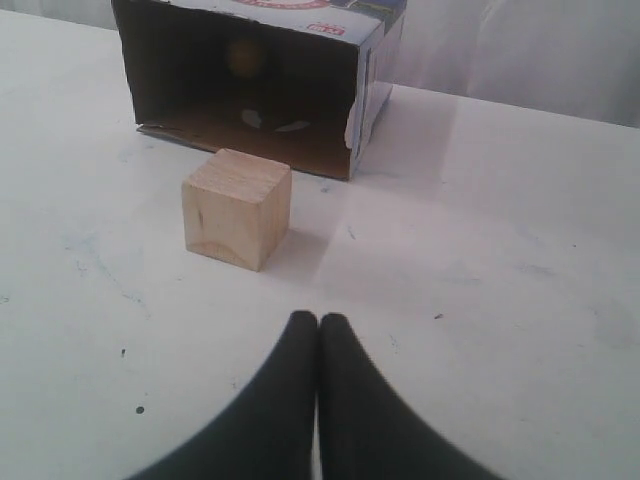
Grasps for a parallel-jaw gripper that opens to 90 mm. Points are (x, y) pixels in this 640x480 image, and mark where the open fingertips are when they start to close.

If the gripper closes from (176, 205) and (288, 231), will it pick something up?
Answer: Yes

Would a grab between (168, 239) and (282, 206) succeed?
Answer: No

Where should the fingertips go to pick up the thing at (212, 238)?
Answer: [[178, 219], [297, 202]]

